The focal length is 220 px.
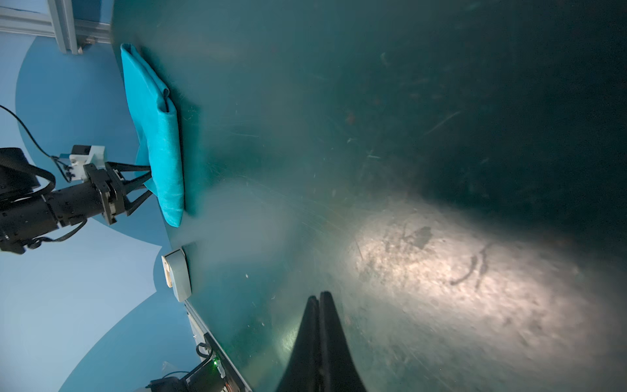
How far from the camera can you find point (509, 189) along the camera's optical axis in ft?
0.27

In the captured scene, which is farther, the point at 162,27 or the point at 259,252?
the point at 162,27

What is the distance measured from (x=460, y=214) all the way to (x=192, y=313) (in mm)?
766

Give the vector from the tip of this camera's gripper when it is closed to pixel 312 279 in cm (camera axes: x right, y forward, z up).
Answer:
(-0.1, 8.7, -2.3)

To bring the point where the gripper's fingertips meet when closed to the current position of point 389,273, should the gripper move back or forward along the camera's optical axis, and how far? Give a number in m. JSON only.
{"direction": "forward", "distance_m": 0.033}

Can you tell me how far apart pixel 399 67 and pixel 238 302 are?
0.35m

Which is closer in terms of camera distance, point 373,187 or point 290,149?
point 373,187

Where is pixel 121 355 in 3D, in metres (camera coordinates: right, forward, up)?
(-0.536, 0.610, -0.446)

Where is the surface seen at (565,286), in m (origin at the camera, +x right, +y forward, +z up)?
(0.088, 0.077, -0.034)

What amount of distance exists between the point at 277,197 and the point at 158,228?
616 millimetres

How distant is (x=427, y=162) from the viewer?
9.9cm

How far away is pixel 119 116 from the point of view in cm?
56.1

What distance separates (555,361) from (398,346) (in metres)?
0.07

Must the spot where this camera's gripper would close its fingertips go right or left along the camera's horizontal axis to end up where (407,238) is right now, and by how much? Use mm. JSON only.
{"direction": "right", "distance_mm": 49}

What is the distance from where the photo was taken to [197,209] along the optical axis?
0.36 metres

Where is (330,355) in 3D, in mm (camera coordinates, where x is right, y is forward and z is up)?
(4, 63, -46)

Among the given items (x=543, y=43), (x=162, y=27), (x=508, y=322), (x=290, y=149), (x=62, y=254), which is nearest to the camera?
(x=543, y=43)

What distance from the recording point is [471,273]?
0.10m

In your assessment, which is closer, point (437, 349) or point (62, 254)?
point (437, 349)

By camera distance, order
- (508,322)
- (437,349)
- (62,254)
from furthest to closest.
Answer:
(62,254)
(437,349)
(508,322)

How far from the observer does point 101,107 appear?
1.773 feet

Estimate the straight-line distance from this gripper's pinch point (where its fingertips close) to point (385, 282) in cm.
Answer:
5.7

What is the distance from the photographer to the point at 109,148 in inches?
21.84

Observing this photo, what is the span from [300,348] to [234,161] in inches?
7.56

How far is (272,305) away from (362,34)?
0.25m

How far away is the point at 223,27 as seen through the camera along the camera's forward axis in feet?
0.60

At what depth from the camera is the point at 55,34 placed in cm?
45.2
